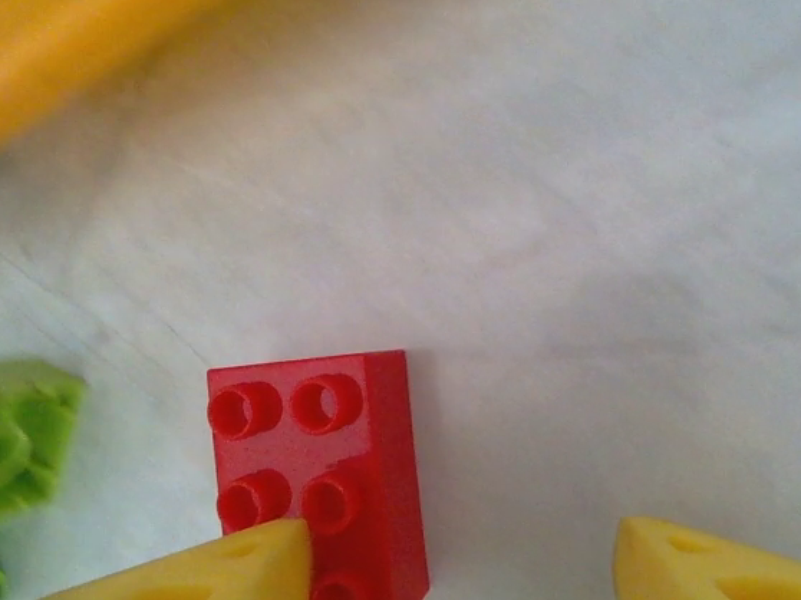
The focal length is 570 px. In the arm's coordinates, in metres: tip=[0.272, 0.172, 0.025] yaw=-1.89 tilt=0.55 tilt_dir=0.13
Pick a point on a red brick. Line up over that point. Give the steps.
Red brick: at (316, 484)
Where the gripper would land: (482, 521)
Gap right in the picture ≈ -0.022 m
Gap up in the picture ≈ 0.010 m
Picture right, in the arm's axes = (cos(yaw), sin(yaw)) = (cos(-1.89), sin(-1.89)) = (-0.314, -0.949)
Picture up, in the arm's axes = (-sin(yaw), cos(yaw)) = (0.949, -0.314)
Move = gap right * picture right + gap up * picture up = -0.022 * (-0.314, -0.949) + 0.010 * (0.949, -0.314) = (0.016, 0.018) m
Target = tip + move = (0.272, 0.172) + (0.016, 0.018) = (0.288, 0.190) m
Length of the move = sqrt(0.016^2 + 0.018^2) = 0.024 m
Lined up to begin with (within 0.02 m)? 0.024 >= 0.02, so no
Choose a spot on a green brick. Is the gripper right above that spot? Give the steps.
Green brick: at (29, 427)
Where the gripper would land: (482, 521)
Gap right in the picture ≈ -0.099 m
Gap up in the picture ≈ 0.017 m
Picture right, in the arm's axes = (cos(yaw), sin(yaw)) = (cos(-1.89), sin(-1.89)) = (-0.314, -0.949)
Picture up, in the arm's axes = (-sin(yaw), cos(yaw)) = (0.949, -0.314)
Move = gap right * picture right + gap up * picture up = -0.099 * (-0.314, -0.949) + 0.017 * (0.949, -0.314) = (0.047, 0.089) m
Target = tip + move = (0.272, 0.172) + (0.047, 0.089) = (0.319, 0.261) m
Length of the move = sqrt(0.047^2 + 0.089^2) = 0.101 m
Lined up (within 0.02 m)? 0.101 >= 0.02, so no
